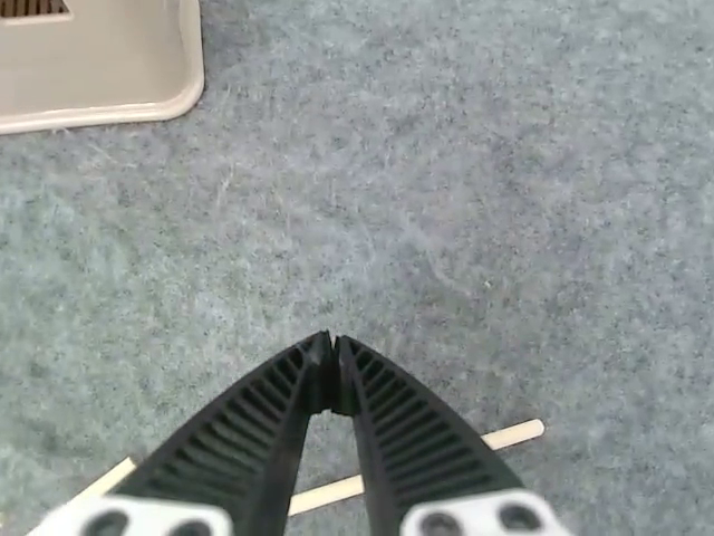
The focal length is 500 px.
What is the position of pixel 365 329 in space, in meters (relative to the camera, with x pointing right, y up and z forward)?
(-0.001, -0.024, 0.193)

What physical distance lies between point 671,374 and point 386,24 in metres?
0.191

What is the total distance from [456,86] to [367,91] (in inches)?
1.58

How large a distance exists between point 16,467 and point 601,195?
0.804ft

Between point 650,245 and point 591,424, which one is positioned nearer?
point 591,424

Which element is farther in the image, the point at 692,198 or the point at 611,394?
the point at 692,198

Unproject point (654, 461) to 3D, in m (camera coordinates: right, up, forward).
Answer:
(0.105, -0.071, 0.186)

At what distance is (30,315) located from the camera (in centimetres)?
18.6

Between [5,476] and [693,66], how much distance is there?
1.082 feet

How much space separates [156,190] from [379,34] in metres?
0.121

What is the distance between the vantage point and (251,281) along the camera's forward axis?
0.196m

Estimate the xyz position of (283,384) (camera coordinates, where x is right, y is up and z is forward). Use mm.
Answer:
(-19, -26, 111)

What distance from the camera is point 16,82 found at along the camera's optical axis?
18.1 centimetres

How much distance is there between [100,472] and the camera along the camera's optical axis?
0.173 meters

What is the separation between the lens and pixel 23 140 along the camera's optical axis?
0.205 meters

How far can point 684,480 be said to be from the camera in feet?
0.605

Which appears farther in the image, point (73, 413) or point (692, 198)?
point (692, 198)

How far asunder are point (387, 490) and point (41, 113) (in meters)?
0.202

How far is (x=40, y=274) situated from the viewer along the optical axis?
19.0 cm

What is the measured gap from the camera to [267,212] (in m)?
0.203

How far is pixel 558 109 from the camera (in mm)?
225
